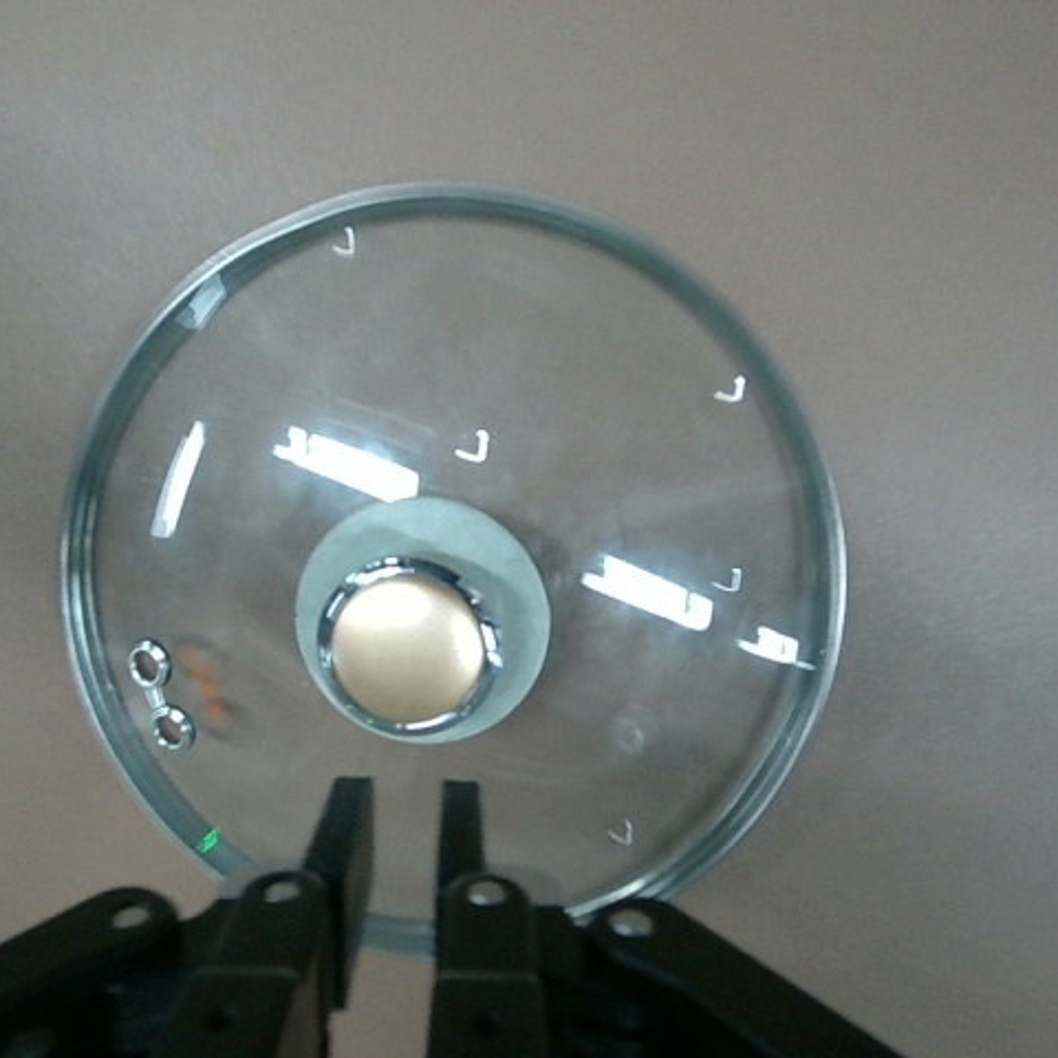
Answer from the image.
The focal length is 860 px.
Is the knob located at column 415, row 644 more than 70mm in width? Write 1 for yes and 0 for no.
0
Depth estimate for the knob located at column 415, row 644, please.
Roughly 21.0cm.
